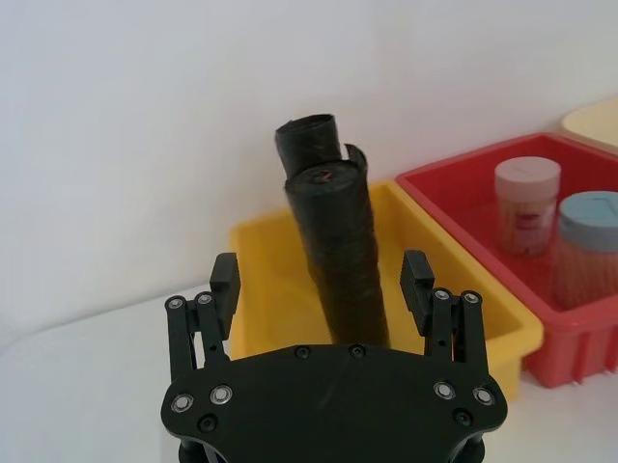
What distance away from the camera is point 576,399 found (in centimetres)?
25.4

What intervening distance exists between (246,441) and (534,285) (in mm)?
328

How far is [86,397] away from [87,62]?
12.16 inches

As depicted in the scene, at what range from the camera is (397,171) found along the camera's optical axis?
42.7 centimetres

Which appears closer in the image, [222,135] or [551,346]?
[551,346]

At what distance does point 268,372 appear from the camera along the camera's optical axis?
0.11 metres

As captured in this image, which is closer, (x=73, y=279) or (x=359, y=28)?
(x=359, y=28)

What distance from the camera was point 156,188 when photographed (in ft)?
1.31

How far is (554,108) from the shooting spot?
0.43 meters

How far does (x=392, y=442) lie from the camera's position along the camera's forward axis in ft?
0.31

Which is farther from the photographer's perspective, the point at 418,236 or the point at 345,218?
the point at 418,236

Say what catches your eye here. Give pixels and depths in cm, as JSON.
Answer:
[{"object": "garbage bag", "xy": [339, 252], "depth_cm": 21.9}]

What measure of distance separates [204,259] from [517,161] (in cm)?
35.2

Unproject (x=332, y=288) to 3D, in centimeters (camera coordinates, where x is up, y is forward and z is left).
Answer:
(-3.5, 23.6, -1.5)

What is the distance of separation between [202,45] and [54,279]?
1.009 ft

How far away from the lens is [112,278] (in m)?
0.45

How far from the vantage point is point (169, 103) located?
0.35m

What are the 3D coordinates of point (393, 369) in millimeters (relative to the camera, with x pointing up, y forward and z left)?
(-41, 112, -25)
